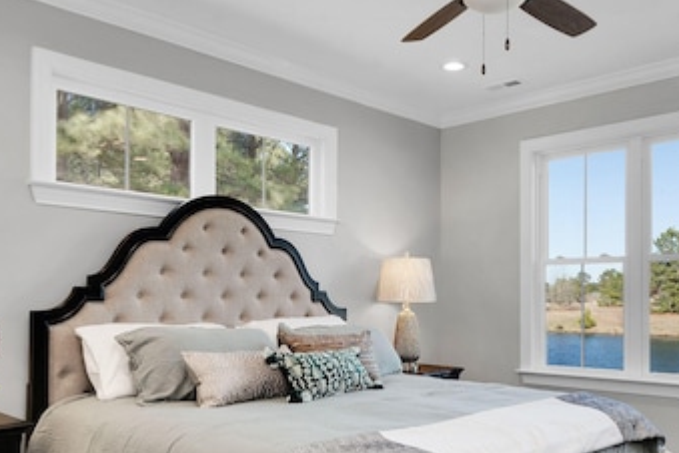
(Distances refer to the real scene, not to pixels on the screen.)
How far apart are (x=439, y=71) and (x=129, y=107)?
197 centimetres

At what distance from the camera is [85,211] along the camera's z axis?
3.45m

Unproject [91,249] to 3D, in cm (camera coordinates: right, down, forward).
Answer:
(-124, 13, 344)

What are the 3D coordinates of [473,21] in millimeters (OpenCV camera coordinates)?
(731, -1093, 3637)

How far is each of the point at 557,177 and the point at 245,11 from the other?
101 inches

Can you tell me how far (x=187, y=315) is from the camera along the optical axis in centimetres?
363

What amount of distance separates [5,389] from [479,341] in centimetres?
330

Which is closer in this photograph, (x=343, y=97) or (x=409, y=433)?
(x=409, y=433)

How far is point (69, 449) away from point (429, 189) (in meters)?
3.47

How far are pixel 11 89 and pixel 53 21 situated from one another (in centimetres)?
42

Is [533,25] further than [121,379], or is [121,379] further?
[533,25]

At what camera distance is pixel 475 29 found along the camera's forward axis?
3.73 meters

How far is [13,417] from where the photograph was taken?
2864 millimetres

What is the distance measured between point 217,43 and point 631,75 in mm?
2656

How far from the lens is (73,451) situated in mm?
2706

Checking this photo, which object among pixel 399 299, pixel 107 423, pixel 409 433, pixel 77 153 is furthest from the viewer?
pixel 399 299

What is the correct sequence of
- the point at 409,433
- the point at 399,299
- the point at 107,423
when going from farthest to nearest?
the point at 399,299
the point at 107,423
the point at 409,433

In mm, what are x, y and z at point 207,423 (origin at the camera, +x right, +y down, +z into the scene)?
(-464, 701, 2321)

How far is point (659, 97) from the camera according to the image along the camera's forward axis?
4279 mm

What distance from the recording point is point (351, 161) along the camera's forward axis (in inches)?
189

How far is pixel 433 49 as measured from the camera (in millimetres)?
4076

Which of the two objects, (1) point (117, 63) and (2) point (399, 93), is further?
(2) point (399, 93)

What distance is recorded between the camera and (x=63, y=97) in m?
3.51
